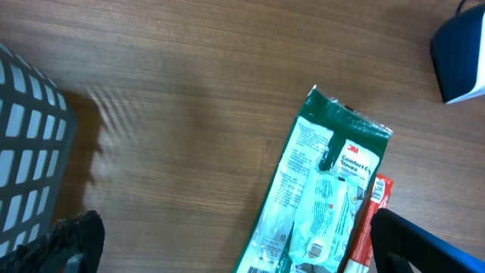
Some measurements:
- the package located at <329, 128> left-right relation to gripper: right
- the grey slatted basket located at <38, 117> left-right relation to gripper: left
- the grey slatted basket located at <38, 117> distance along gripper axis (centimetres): 12.0
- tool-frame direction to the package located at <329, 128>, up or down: down
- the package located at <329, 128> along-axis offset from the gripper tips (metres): 0.227
